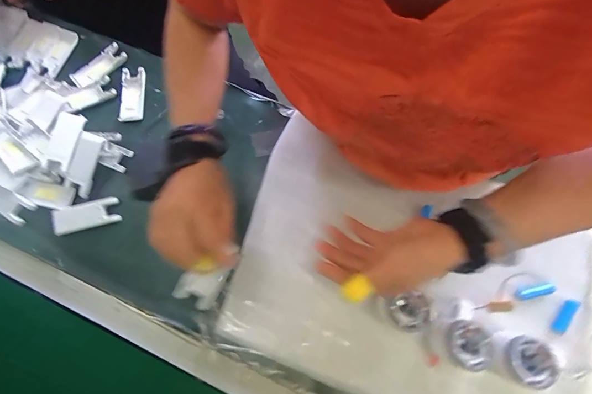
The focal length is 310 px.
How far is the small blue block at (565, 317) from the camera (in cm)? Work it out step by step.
Edges: (574, 299), (555, 333)
True size ~ 5.5 cm
Apparent size = sqrt((574 - 555)**2 + (333 - 299)**2) = 39 px
Depth = focal length * true size / apparent size = 310 * 5.5 / 39 = 43.7 cm
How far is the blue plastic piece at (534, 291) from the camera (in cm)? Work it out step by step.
Edges: (513, 295), (555, 287)
True size ~ 6.0 cm
Apparent size = sqrt((555 - 513)**2 + (295 - 287)**2) = 43 px
Depth = focal length * true size / apparent size = 310 * 6.0 / 43 = 43.3 cm
